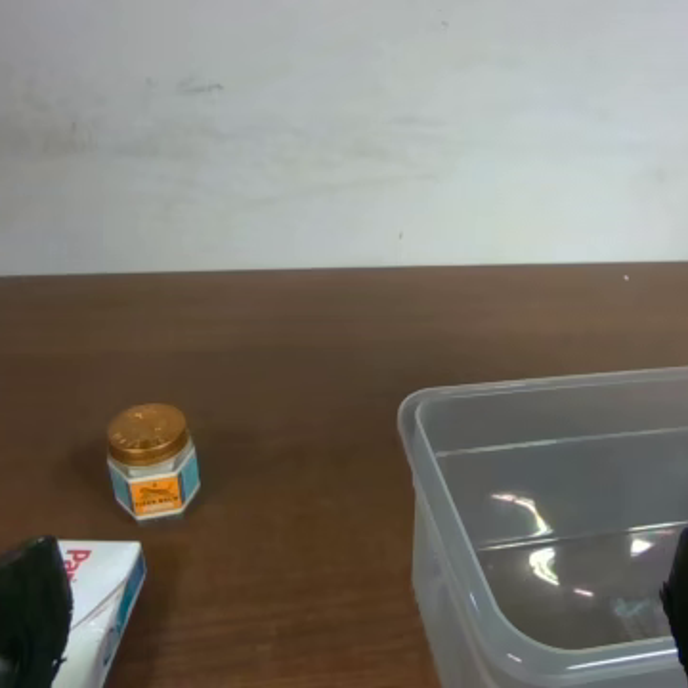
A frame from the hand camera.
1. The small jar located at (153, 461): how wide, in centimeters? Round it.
Approx. 4 cm.
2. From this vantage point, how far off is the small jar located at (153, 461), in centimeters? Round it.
Approx. 31 cm.
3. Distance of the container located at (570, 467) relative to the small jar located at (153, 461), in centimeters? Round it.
Approx. 20 cm.
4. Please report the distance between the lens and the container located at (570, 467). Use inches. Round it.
Approx. 12 in.
